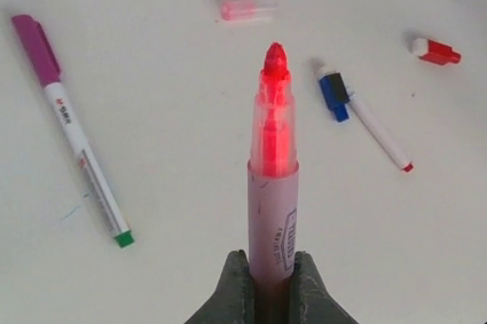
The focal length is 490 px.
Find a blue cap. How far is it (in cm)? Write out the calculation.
Pixel: (332, 95)
Opposite edges: (327, 74), (345, 120)
Span in pixels = √((345 − 327)² + (120 − 74)²) = 49 px
Physical span ≈ 3.5 cm
Depth = focal length × physical span ÷ span in pixels = 490 × 3.5 ÷ 49 = 35.0 cm
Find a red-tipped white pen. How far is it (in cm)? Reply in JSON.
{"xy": [381, 133], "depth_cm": 35.9}
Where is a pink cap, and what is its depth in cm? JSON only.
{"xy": [243, 8], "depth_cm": 32.7}
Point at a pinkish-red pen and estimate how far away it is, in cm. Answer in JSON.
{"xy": [273, 162], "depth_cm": 9.8}
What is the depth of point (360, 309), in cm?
34.0
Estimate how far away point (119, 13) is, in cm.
30.1
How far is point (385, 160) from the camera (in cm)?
36.5
